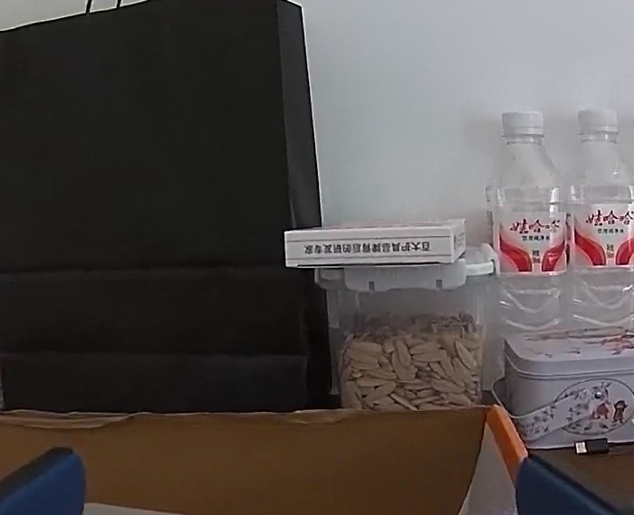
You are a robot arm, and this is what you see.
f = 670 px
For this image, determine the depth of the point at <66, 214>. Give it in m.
The point at <66, 214> sits about 0.488 m away.

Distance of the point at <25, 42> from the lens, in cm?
Roughly 48.6 cm from the viewpoint.

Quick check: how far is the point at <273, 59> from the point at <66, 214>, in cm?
It comes to 19.5 cm.

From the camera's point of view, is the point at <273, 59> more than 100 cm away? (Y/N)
N

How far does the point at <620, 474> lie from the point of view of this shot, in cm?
That's 36.7 cm.

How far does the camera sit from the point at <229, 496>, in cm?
Approximately 32.9 cm.

